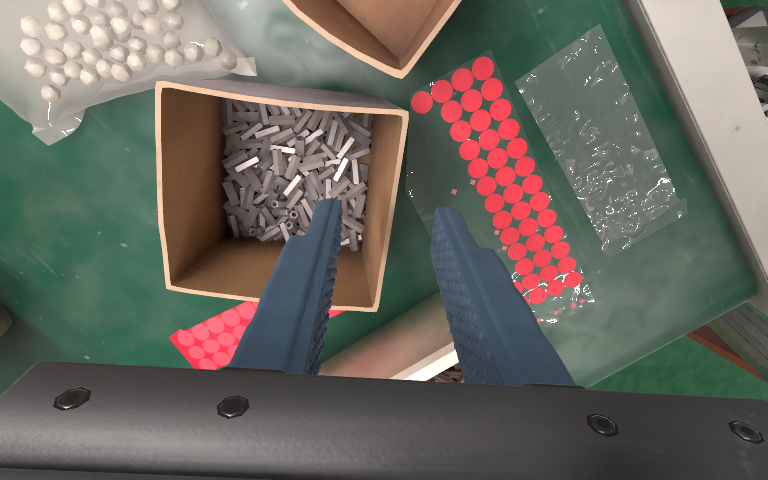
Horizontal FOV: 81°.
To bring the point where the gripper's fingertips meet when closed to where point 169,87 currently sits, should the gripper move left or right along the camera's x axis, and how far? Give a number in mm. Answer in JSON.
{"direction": "left", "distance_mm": 111}

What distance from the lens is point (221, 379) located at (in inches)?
2.94

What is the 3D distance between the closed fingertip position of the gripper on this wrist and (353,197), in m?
0.159

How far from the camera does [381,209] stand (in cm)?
28.6

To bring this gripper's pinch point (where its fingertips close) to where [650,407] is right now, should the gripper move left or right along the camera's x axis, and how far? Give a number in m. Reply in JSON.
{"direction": "right", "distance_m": 0.044}

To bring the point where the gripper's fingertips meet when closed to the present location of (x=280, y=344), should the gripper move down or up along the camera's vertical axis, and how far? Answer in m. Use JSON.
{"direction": "down", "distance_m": 0.029}

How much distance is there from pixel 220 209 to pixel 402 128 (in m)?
0.187

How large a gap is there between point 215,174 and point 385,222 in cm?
15.1

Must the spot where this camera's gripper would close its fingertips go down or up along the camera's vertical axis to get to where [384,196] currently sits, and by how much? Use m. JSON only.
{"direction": "up", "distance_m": 0.021}

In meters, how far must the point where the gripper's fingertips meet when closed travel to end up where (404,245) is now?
0.190

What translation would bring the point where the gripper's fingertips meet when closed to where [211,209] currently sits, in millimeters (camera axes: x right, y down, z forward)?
(-130, -17, 128)

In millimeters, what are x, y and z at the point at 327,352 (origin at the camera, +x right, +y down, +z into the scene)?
(-55, 110, 440)

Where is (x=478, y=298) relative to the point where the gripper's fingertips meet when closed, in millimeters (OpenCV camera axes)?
(26, 23, -79)

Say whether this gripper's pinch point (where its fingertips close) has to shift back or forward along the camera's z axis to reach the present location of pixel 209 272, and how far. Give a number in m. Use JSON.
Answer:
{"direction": "forward", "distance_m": 0.092}

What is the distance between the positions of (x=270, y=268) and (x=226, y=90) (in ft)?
0.428

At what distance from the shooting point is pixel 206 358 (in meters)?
0.438

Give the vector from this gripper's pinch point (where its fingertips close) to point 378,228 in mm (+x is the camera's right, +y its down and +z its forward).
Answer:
(-5, -2, 84)

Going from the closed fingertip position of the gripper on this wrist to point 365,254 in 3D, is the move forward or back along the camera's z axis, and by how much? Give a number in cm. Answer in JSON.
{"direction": "forward", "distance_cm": 15.3}

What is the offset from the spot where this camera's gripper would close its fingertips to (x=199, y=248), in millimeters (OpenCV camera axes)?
(-132, 12, 110)

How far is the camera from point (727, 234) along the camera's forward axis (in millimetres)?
399
